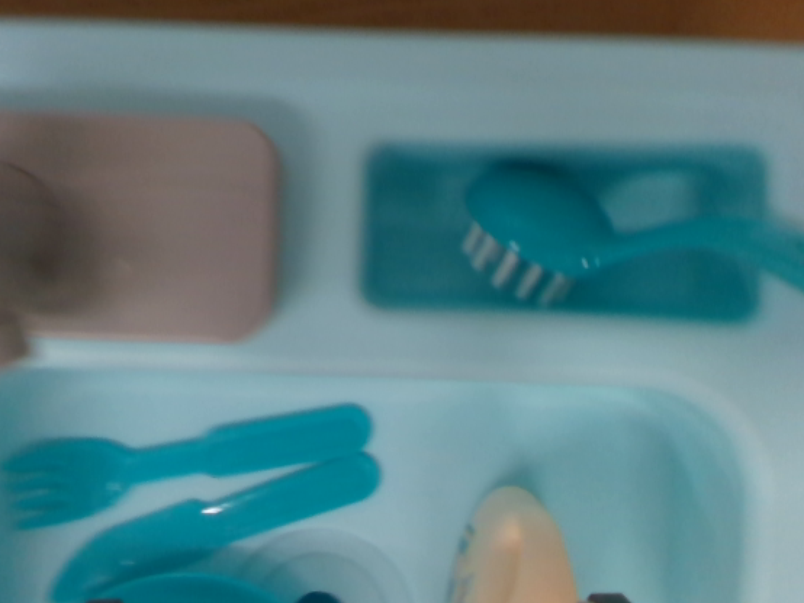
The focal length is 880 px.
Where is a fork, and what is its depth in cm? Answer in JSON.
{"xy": [64, 480], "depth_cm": 26.7}
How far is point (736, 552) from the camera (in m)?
0.211
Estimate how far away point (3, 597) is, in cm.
26.3
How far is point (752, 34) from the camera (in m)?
0.293
